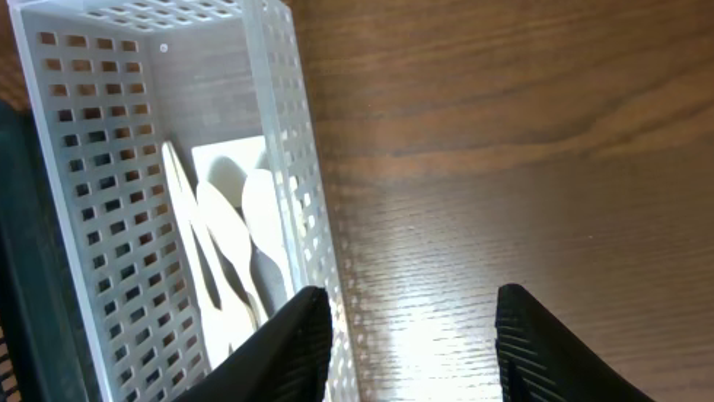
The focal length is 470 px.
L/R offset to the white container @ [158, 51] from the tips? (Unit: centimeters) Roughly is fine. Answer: 17 to the left
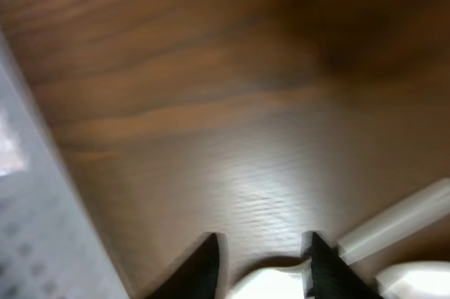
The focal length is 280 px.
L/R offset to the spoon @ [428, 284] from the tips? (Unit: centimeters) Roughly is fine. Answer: 11 to the right
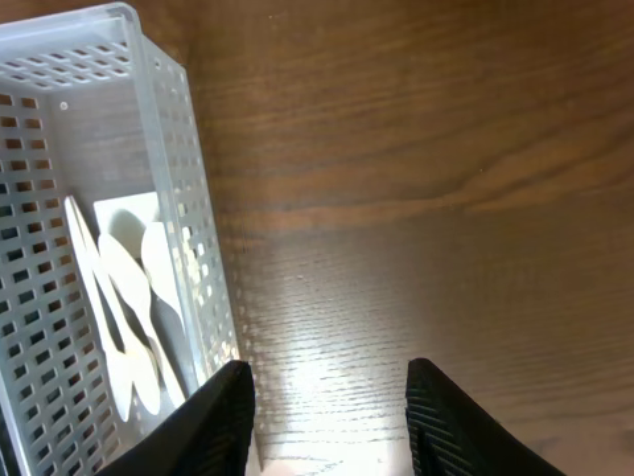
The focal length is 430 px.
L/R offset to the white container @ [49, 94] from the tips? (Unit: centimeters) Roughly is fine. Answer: 19 to the left
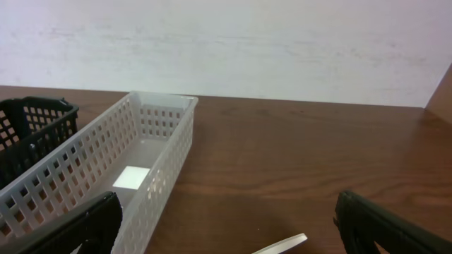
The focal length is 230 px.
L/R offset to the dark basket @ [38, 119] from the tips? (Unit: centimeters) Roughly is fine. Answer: 30 to the left
